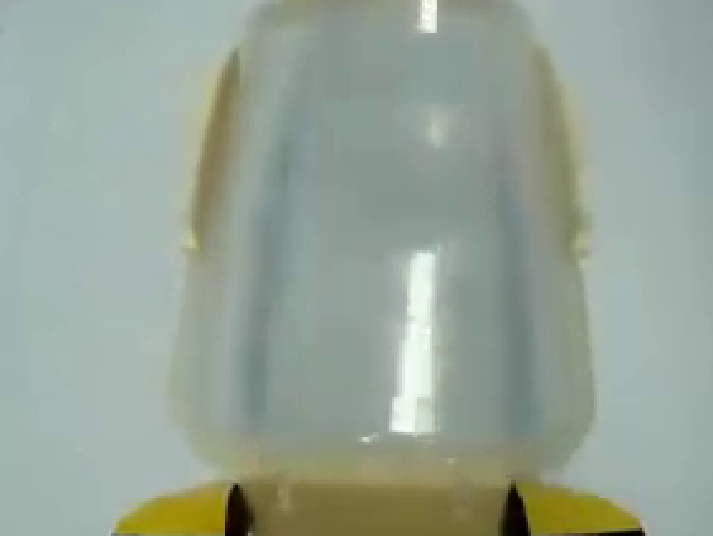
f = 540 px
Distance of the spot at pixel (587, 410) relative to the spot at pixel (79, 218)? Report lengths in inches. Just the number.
9.7
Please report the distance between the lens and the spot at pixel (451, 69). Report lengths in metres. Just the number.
0.240
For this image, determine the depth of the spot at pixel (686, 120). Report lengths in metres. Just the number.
0.233
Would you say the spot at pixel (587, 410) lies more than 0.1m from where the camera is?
yep
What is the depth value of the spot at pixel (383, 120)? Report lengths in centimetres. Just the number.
23.4
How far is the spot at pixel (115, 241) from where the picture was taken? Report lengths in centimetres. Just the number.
23.8
